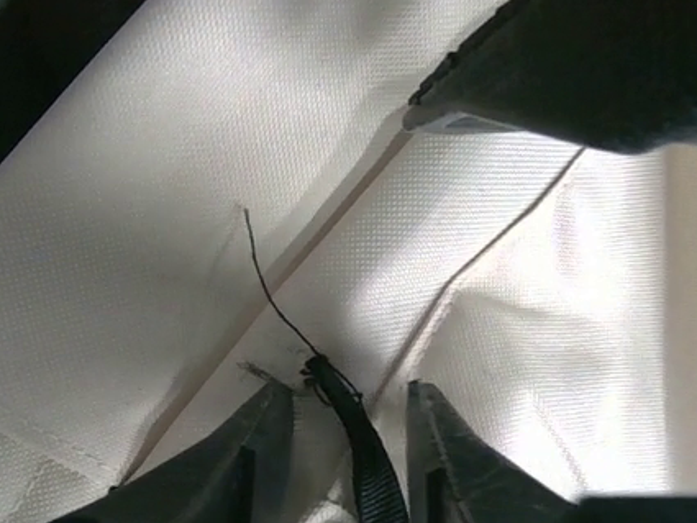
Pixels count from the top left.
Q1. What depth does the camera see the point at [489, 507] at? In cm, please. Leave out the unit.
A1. 7.5

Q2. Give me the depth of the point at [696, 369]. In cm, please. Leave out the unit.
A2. 17.5

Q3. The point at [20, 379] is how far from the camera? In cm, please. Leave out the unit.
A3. 13.4

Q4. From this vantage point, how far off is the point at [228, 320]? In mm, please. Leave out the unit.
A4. 150

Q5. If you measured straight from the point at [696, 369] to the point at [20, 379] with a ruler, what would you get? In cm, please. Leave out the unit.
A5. 15.5

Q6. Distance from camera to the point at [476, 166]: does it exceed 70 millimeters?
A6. yes

